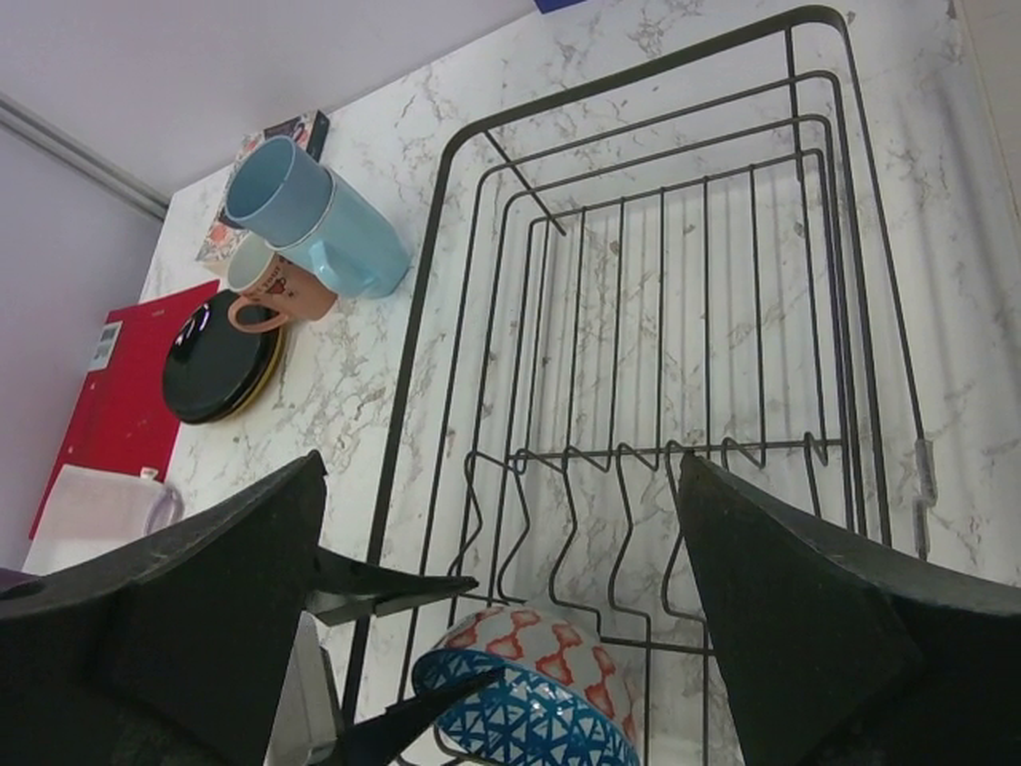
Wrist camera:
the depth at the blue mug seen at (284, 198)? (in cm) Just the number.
46.2

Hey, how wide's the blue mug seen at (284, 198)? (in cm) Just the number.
7.5

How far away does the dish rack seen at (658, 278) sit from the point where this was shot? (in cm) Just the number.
44.0

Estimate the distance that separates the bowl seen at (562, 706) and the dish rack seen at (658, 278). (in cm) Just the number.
28.9

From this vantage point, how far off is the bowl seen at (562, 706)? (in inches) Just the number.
10.2

